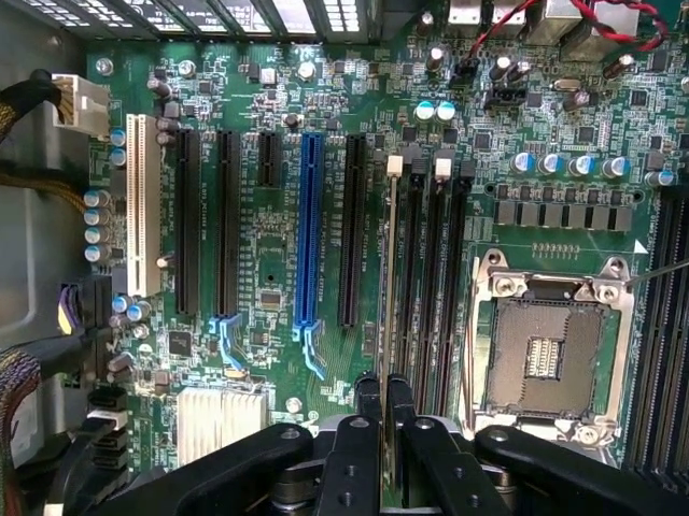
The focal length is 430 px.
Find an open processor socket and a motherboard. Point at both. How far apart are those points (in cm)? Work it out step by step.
Open processor socket: at (544, 360), depth ~ 20.4 cm
Motherboard: at (270, 247), depth ~ 21.0 cm
Offset in the image plane ~ 14.4 cm
Depth offset = 21.0 - 20.4 = 0.6 cm
Total distance = sqrt(offset in the image plane**2 + depth offset**2) = sqrt(14.4**2 + 0.6**2) = 14.4 cm
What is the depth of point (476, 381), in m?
0.207
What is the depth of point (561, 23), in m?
0.166
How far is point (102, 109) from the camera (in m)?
0.200
